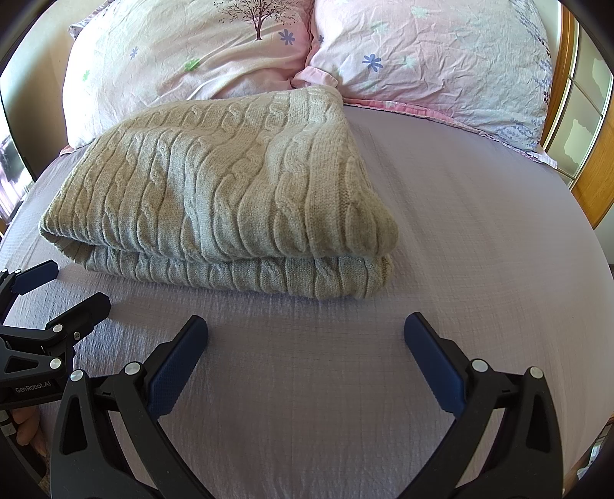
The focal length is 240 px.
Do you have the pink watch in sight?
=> no
Do you think the bed sheet at x=479, y=230 or the spot at x=247, y=370 is closer to the camera?
=> the spot at x=247, y=370
